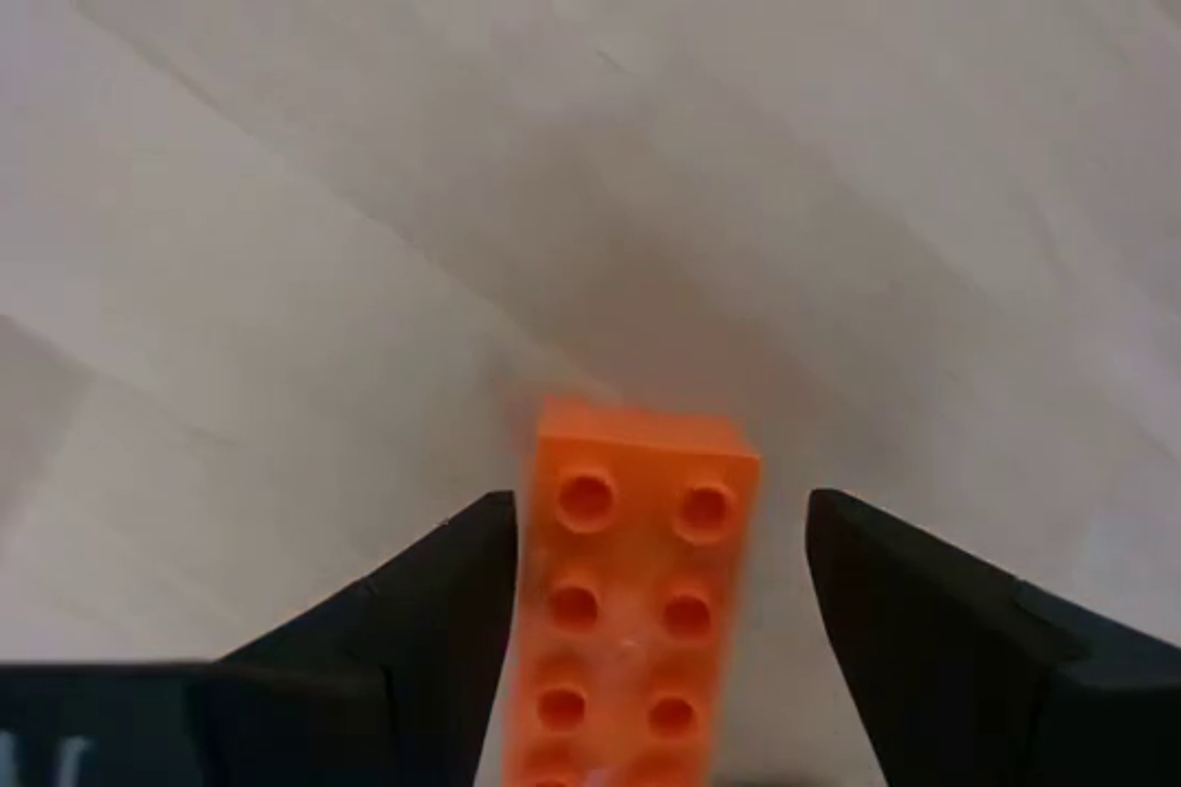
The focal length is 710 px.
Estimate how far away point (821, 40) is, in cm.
10.0
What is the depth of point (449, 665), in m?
0.073
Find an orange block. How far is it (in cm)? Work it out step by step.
Location: (644, 482)
Edges: (519, 589), (733, 618)
Size in pixels = √((733 - 519)² + (618 - 589)²) = 216 px
Actual size ≈ 2.9 cm
Depth = focal length · actual size / size in pixels = 710 · 2.9 / 216 = 9.5 cm
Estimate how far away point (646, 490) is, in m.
0.092
